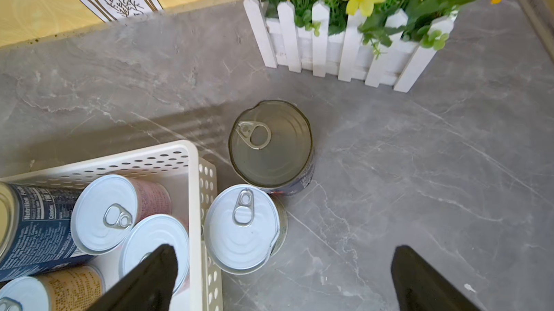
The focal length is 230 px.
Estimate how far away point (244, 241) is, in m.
0.219
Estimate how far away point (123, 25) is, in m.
0.418
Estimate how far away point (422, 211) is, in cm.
26.3
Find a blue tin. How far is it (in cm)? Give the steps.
Pixel: (270, 143)
Endpoints: (271, 99), (271, 192)
Size in the image = 192 - 99 = 93 px
Physical size ~ 7.5 cm
Depth = focal length * physical size / size in the image = 230 * 7.5 / 93 = 18.5 cm
